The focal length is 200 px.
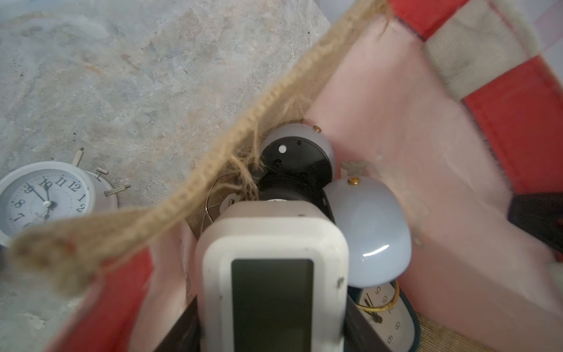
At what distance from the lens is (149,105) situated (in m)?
0.278

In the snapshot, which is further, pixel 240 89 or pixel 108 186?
pixel 240 89

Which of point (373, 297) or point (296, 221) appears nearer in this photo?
point (296, 221)

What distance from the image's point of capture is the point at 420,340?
0.621ft

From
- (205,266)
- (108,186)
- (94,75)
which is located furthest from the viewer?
(94,75)

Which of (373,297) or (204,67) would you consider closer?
(373,297)

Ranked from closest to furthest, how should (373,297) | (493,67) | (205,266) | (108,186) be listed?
(205,266) → (493,67) → (373,297) → (108,186)

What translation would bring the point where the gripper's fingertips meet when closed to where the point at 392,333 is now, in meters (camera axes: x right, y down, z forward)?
(0.110, 0.090, 0.095)

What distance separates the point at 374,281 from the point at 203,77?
332mm

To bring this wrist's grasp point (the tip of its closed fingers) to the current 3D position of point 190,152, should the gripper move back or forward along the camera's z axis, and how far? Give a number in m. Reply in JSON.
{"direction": "forward", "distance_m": 0.185}

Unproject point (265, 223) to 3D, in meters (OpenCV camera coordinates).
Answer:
(-0.004, 0.014, 0.066)

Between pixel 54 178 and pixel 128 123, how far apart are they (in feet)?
0.326

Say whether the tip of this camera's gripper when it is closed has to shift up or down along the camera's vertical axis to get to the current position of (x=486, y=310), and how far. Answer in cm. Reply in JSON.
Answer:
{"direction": "down", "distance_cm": 4.0}

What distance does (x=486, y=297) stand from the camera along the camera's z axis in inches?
5.62

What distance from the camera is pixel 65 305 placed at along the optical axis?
211 millimetres

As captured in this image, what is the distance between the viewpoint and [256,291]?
64mm

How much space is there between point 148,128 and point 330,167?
24.8 centimetres

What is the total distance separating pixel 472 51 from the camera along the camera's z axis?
0.330 ft

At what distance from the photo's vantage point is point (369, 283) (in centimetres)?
14.8

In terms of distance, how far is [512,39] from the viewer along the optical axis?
9.2 cm

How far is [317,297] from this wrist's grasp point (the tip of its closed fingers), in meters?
0.036

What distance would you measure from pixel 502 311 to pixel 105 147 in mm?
414

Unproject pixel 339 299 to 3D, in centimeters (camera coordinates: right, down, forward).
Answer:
(2.0, 3.7, 6.5)

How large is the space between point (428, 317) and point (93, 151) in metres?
0.415

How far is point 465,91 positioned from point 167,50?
36.3 cm

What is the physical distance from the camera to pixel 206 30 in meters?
0.328

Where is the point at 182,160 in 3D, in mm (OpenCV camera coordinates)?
(-133, -24, 275)
